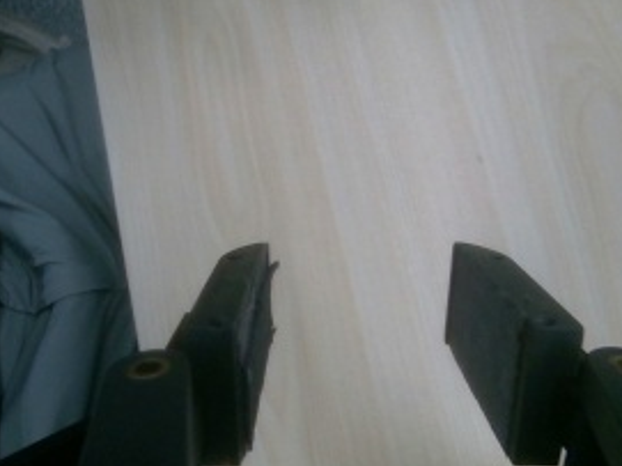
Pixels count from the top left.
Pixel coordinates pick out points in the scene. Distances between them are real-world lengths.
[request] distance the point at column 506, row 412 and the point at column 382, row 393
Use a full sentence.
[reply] The distance of the point at column 506, row 412 from the point at column 382, row 393 is about 16.9 centimetres.
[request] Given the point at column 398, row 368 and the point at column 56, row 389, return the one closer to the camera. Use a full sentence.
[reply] From the camera's viewpoint, the closer of the point at column 398, row 368 and the point at column 56, row 389 is the point at column 398, row 368.
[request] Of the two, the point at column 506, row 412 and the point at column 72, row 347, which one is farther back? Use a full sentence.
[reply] Between the point at column 72, row 347 and the point at column 506, row 412, the one that lies farther from the camera is the point at column 72, row 347.
